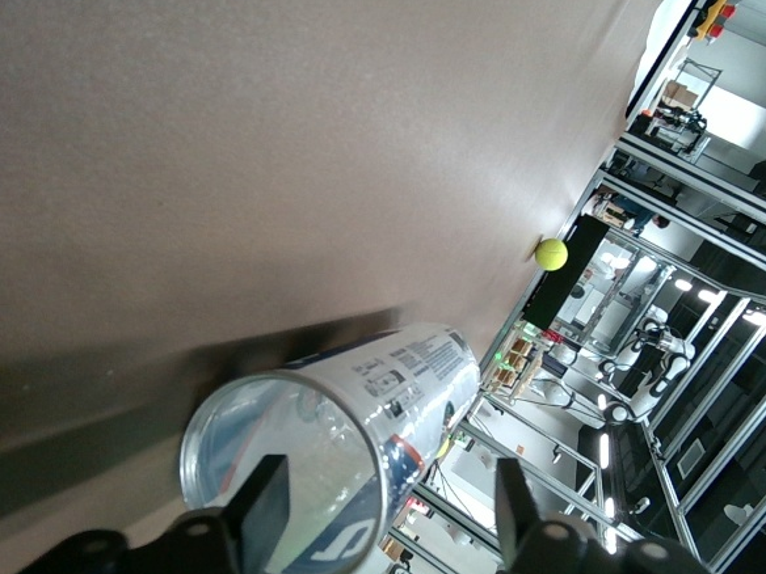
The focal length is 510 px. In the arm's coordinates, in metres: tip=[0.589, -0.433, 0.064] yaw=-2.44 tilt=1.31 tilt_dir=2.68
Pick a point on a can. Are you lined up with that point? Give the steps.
Can: at (360, 414)
Where the gripper would land if lowered vertically: (388, 495)
Error right in the image ≈ 0.015 m, ignoring height (the point only appears left of the landing spot because of the viewpoint)
Error up in the image ≈ 0.013 m
Image right, in the arm's axes = (cos(yaw), sin(yaw)) = (cos(-2.44), sin(-2.44)) = (-0.764, -0.645)
Image up, in the arm's axes = (-sin(yaw), cos(yaw)) = (0.645, -0.764)
Move = error right × image right + error up × image up = 0.015 × (-0.764, -0.645) + 0.013 × (0.645, -0.764) = (-0.003, -0.020) m
New position = tip + move = (0.589, -0.433) + (-0.003, -0.020) = (0.586, -0.453) m
Length of the move = √((-0.003)² + (-0.020)²) = 0.02022 m
Lined up (within 0.02 m)? 0.02022 ≥ 0.02, so no
